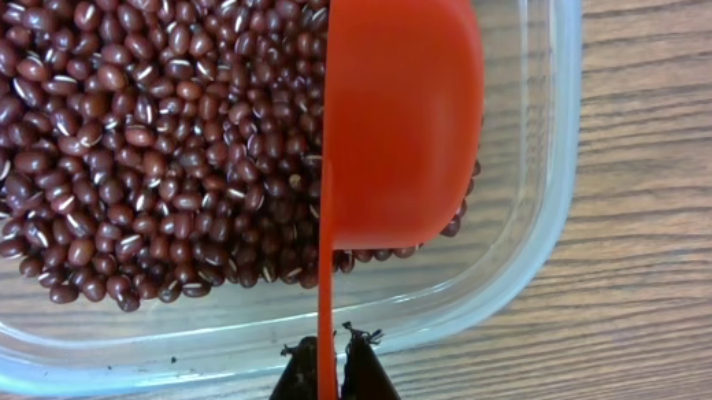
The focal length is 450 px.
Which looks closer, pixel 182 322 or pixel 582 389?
pixel 182 322

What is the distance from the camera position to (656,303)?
20.8 centimetres

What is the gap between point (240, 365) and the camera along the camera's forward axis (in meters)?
0.192

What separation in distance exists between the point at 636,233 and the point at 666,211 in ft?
0.051

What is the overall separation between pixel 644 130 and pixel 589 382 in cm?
12.3

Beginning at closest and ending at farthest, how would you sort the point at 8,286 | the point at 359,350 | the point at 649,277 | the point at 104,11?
the point at 359,350 → the point at 104,11 → the point at 8,286 → the point at 649,277

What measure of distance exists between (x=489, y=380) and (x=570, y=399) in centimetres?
4.5

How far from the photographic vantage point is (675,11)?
0.168 meters

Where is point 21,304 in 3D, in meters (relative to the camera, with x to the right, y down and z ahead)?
(-0.133, 0.042, 0.172)

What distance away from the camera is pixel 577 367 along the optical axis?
214 millimetres

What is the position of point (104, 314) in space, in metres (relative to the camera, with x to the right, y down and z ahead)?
(-0.102, 0.046, 0.177)

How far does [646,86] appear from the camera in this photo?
175 mm

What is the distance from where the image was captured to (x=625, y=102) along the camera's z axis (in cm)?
17.6

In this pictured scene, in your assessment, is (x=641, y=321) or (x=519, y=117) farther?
(x=641, y=321)

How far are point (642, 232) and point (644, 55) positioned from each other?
7.5 cm

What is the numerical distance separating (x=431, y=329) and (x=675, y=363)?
129 mm

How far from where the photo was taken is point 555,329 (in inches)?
8.10

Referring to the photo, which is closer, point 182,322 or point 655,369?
point 182,322

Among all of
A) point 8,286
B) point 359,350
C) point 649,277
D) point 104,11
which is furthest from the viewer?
point 649,277

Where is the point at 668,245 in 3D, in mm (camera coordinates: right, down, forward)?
(139, 20, 199)

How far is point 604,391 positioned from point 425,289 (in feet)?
0.369

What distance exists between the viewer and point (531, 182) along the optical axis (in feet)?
0.594

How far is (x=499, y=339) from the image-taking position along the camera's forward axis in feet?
0.669
